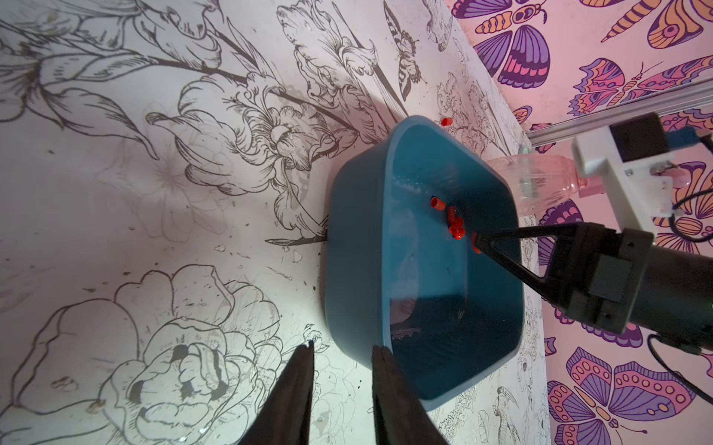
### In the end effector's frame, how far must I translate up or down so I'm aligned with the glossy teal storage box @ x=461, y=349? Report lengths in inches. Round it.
Down: 4 in

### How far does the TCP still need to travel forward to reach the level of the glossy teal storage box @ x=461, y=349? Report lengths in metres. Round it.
0.09 m

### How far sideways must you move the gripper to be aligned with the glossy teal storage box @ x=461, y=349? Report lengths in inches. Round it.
Right: 4 in

